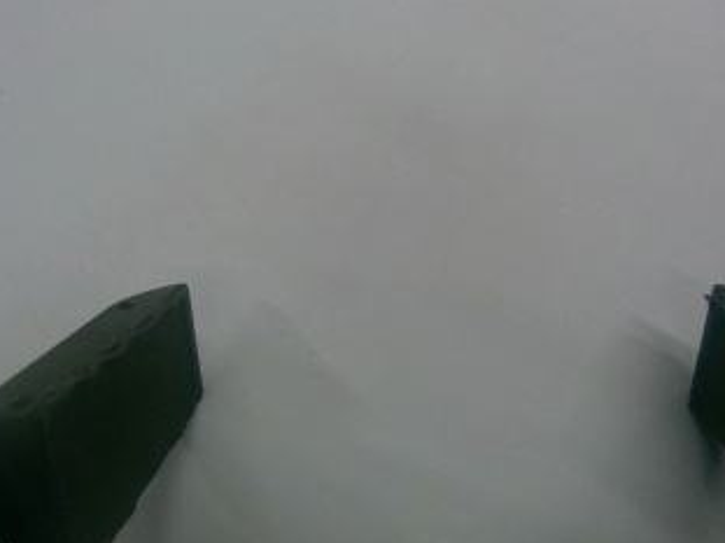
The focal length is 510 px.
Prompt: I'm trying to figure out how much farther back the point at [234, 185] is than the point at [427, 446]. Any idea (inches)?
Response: 1.1

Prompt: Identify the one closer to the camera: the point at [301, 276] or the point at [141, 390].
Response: point at [141, 390]

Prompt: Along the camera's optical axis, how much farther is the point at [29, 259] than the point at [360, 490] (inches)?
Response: 1.0

